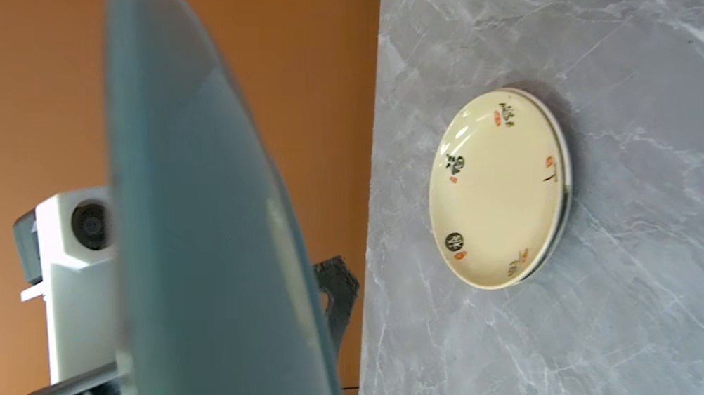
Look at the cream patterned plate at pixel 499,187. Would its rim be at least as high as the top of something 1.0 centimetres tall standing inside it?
yes
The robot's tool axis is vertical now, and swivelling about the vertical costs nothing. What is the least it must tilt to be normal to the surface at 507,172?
3°
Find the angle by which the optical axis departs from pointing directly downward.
66°
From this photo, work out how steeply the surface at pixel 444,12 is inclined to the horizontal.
0°
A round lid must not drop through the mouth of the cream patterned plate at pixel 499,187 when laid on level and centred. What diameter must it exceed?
14.3 centimetres
